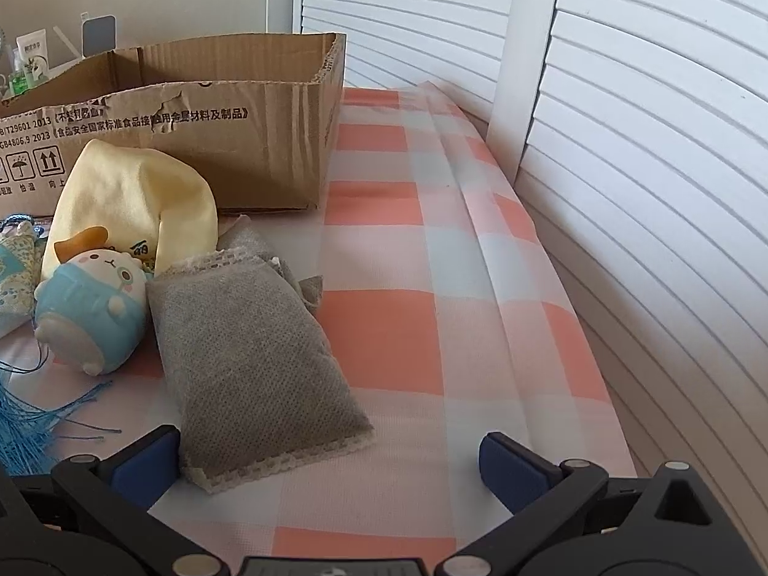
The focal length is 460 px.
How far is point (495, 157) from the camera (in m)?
0.386
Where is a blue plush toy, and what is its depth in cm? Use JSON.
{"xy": [90, 310], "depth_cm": 14.7}
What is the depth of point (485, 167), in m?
0.319
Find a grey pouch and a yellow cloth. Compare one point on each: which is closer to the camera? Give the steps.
Grey pouch: at (261, 390), depth ~ 14.5 cm
Yellow cloth: at (155, 207), depth ~ 19.3 cm
Depths: 14.5 < 19.3
Closer to the camera: grey pouch
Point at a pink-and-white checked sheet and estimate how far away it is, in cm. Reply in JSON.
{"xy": [448, 321], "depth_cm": 19.6}
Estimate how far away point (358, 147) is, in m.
0.329
